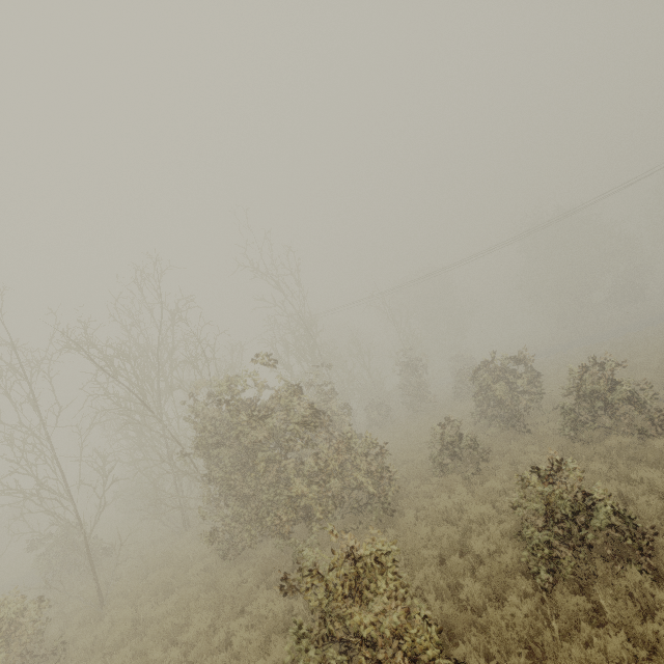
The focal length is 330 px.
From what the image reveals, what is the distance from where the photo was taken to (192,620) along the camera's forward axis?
8.41 m

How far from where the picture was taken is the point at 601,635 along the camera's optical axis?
15.7 ft

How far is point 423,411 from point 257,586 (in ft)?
56.8

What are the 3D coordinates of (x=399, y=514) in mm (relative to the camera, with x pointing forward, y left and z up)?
(11484, -2351, -6298)

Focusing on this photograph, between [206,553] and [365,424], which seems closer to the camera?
[206,553]

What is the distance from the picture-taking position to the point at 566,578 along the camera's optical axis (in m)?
6.07

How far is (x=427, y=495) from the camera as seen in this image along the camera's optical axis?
1176cm

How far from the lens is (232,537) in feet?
37.0

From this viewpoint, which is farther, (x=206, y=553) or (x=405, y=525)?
(x=206, y=553)

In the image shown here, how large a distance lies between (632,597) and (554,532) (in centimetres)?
133

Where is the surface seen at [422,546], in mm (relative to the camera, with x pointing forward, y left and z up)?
(8688, -2375, -5606)

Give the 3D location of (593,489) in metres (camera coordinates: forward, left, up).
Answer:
(6.45, -5.09, -3.05)

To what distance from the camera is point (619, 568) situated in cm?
566

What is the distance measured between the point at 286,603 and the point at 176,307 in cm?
1245

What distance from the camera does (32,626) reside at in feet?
27.7

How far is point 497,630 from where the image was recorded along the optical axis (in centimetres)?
537

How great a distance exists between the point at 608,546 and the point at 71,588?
18781 millimetres

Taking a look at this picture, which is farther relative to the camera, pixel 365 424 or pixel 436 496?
pixel 365 424

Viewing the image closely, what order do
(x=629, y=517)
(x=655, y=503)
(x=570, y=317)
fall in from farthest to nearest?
(x=570, y=317), (x=655, y=503), (x=629, y=517)

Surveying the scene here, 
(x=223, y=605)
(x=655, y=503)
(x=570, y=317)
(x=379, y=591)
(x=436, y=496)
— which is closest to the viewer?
(x=379, y=591)

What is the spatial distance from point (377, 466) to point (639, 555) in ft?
25.1

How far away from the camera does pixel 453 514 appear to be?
9.37 metres
